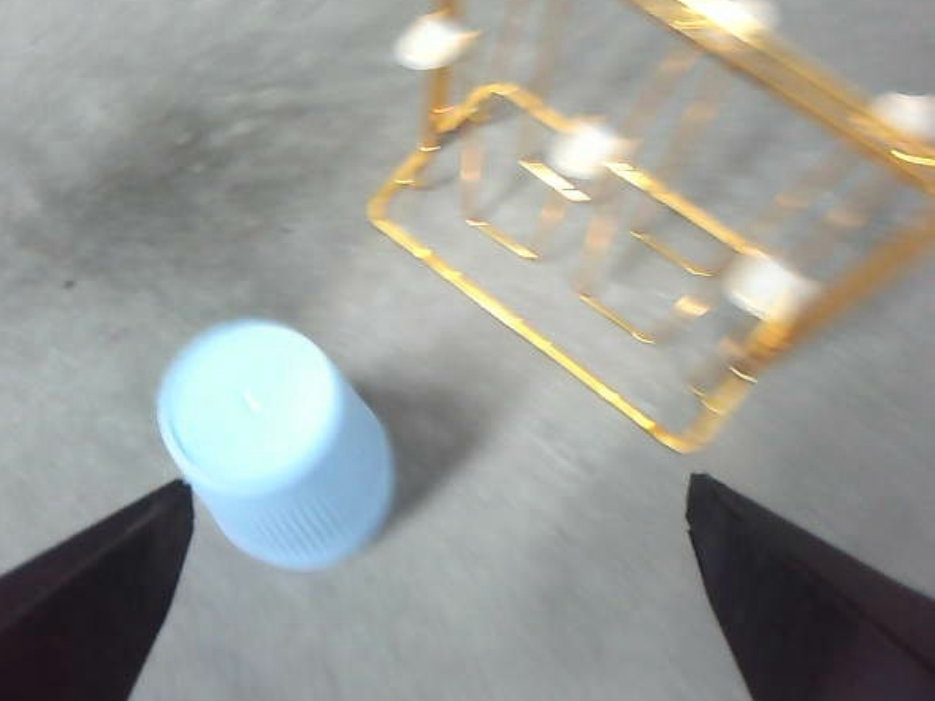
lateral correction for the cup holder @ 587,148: right by 5.5 cm
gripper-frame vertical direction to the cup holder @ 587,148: up
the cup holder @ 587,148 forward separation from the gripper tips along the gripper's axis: 17.4 cm
